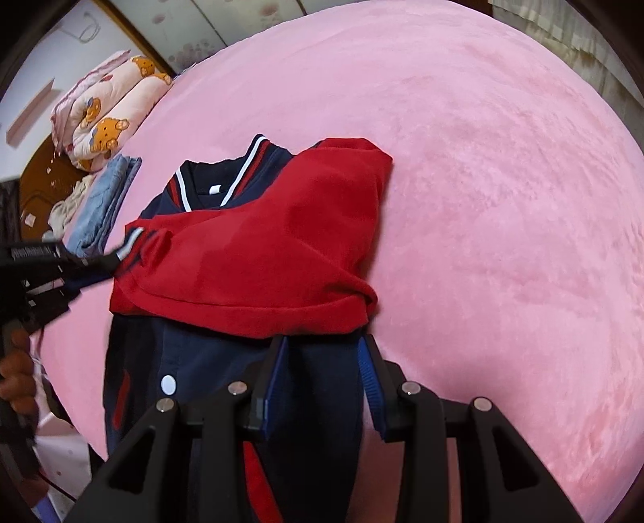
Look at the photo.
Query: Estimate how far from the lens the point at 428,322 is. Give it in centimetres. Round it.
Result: 12 cm.
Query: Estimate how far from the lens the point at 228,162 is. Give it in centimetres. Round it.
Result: 24 cm.
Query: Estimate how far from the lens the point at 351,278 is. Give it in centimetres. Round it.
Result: 12 cm.
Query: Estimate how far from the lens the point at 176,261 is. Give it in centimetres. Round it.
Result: 15 cm.
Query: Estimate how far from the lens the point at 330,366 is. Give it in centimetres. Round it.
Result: 13 cm.
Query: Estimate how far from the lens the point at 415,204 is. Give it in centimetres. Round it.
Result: 15 cm.
